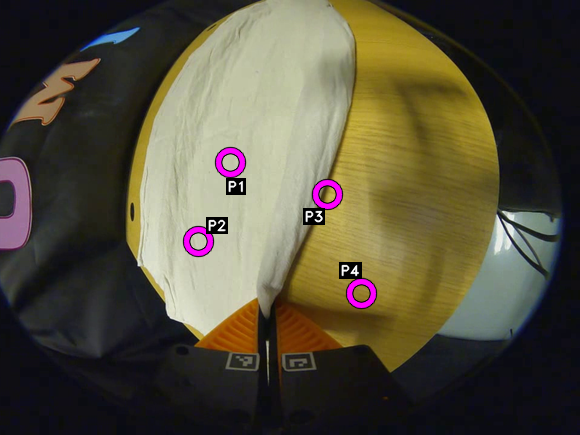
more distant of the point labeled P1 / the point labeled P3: the point labeled P1
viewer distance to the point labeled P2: 0.179 metres
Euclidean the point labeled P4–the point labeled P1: 0.147 metres
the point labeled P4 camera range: 0.099 metres
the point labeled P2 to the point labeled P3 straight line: 0.140 metres
